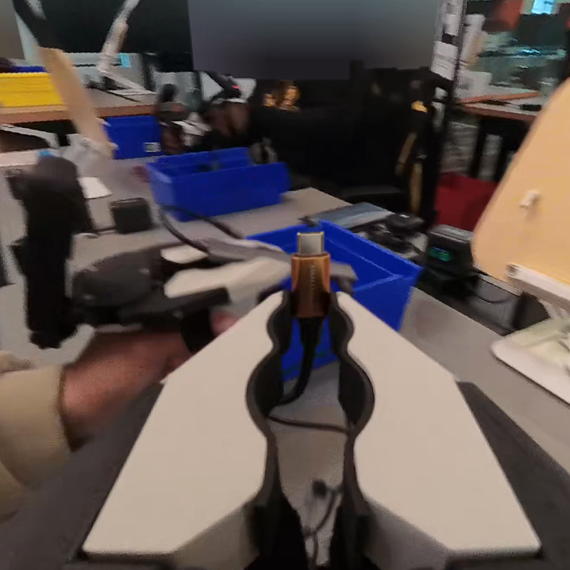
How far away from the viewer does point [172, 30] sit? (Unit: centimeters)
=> 365.8 cm
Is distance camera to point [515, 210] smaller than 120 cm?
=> yep
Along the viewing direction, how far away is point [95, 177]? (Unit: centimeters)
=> 144.8 cm
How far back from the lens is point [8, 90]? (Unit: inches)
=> 73.8 in
